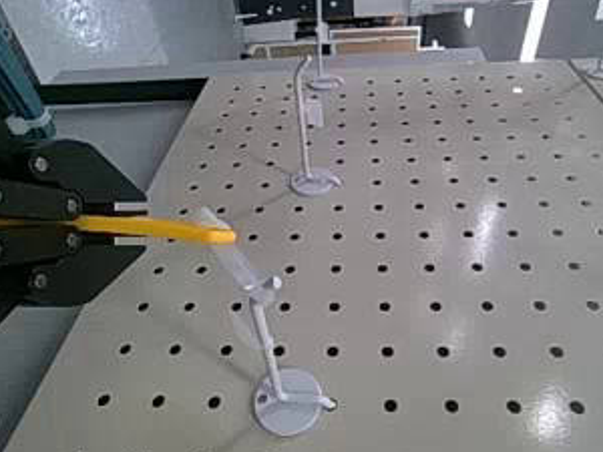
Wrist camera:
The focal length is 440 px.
more remote of the spot at (17, 328) and the spot at (224, 414): the spot at (17, 328)
depth order the spot at (220, 276) vs the spot at (288, 197) - farther: the spot at (288, 197)
distance camera to the spot at (541, 31): 2.732 metres
range the spot at (93, 394) to the spot at (17, 328): 0.110 metres
the spot at (485, 63)-the spot at (93, 394) closer to camera: the spot at (93, 394)
